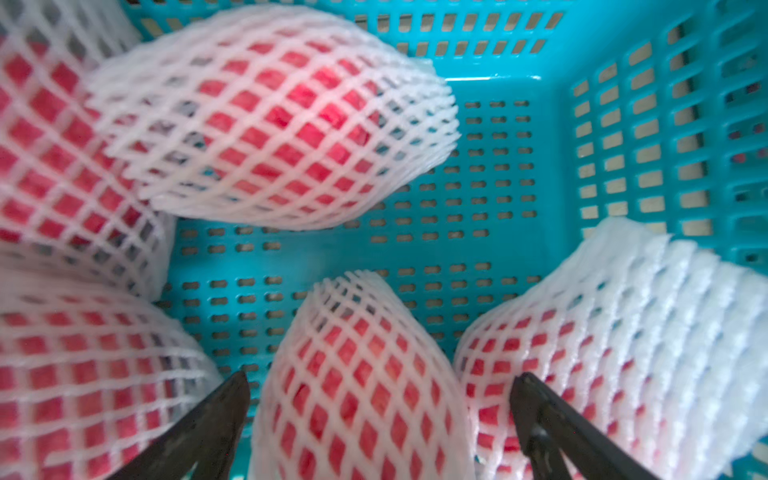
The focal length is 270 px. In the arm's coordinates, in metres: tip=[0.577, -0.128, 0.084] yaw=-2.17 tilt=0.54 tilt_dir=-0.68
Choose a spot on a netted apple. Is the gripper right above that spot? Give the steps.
Netted apple: at (357, 419)
Spot straight below the gripper: (382, 389)
Gap right in the picture ≈ -0.009 m
Gap up in the picture ≈ -0.001 m
Picture right, in the arm's axes = (cos(yaw), sin(yaw)) = (cos(-2.17), sin(-2.17)) = (-0.564, -0.826)
Picture up, in the arm's axes = (-sin(yaw), cos(yaw)) = (0.826, -0.564)
Move = gap right × picture right + gap up × picture up = -0.009 × (-0.564, -0.826) + (-0.001) × (0.826, -0.564) = (0.004, 0.008) m
New position = tip + move = (0.577, -0.128) + (0.004, 0.008) = (0.581, -0.120) m
Length of the move = √(0.004² + 0.008²) = 0.009 m
Lined up (within 0.02 m)? 0.009 < 0.02, so yes
